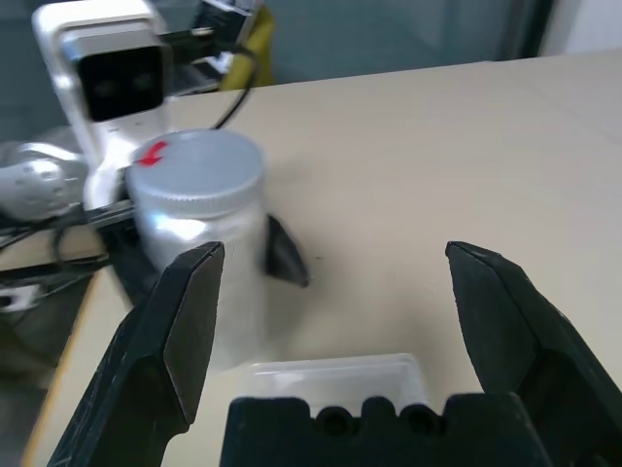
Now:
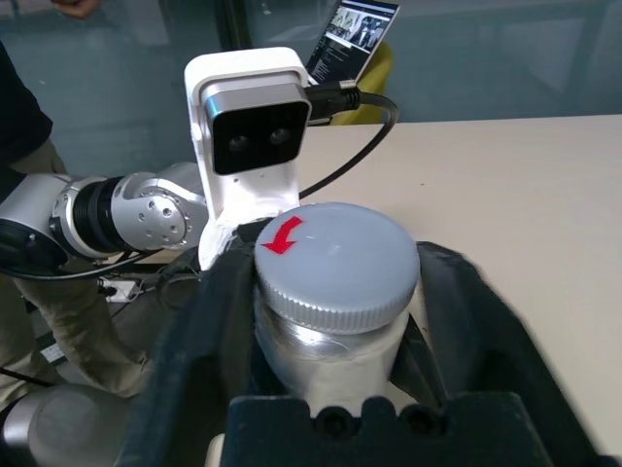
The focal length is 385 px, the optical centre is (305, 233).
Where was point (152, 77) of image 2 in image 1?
[13, 53]
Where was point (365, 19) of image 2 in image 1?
out of view
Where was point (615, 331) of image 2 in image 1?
[468, 236]
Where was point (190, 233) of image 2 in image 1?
[76, 194]
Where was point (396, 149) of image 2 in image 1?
[286, 109]
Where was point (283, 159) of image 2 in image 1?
[152, 104]
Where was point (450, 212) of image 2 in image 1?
[337, 160]
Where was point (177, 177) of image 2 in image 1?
[52, 139]
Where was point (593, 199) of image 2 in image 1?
[453, 136]
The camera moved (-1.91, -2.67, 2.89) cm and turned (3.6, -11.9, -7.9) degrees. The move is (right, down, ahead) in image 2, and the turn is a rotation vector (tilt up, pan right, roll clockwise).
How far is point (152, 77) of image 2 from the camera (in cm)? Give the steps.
In image 1: (13, 53)
Lens distortion: small
With the camera's turn undone = (13, 53) rotated by (-3.6, 11.9, 7.9) degrees = (150, 72)
Disparity in y = 72 - 77 = -5 px, too small to triangulate
Depth ≈ 109.5 cm
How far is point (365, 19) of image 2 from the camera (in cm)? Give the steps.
In image 1: out of view, so can't triangulate
Depth ≈ 64.8 cm
